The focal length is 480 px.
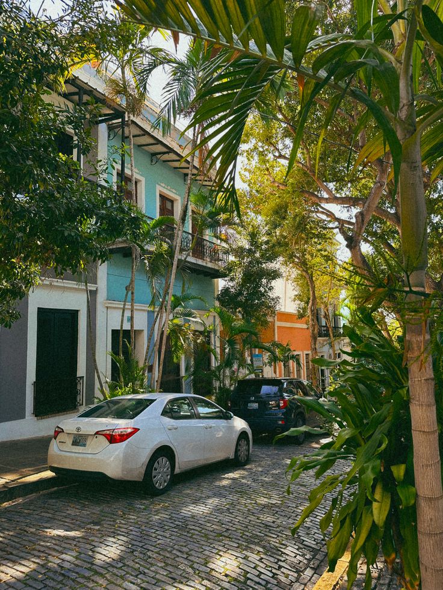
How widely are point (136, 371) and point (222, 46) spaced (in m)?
9.63

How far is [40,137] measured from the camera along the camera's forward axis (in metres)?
5.87

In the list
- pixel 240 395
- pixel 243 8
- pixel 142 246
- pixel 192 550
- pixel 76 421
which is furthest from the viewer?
pixel 240 395

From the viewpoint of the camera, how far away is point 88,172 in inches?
516

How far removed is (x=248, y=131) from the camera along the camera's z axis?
1580 centimetres

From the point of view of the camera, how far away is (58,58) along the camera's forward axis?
595 cm

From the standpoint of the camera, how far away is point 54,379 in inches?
482

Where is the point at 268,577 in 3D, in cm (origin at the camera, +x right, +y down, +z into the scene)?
(42, 251, 430)

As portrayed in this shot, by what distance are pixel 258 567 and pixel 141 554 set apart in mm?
1138

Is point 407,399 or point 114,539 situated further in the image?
point 114,539

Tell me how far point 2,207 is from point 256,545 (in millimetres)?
4697

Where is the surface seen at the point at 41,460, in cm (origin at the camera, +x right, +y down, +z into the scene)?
(-325, 300, 877)

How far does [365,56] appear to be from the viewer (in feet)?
8.57

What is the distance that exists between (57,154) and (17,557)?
4.61 m

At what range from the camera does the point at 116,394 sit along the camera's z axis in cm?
1079

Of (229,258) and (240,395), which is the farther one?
(229,258)

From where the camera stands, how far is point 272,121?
14.5m

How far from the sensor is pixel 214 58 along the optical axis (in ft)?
9.48

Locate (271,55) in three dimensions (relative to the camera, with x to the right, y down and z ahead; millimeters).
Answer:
(277, -1338, 2701)

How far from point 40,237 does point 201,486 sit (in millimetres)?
4390

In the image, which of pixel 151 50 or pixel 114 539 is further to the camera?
pixel 151 50

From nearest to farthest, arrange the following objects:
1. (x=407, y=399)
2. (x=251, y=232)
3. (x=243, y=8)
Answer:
(x=243, y=8) → (x=407, y=399) → (x=251, y=232)

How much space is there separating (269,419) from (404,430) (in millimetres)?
8026
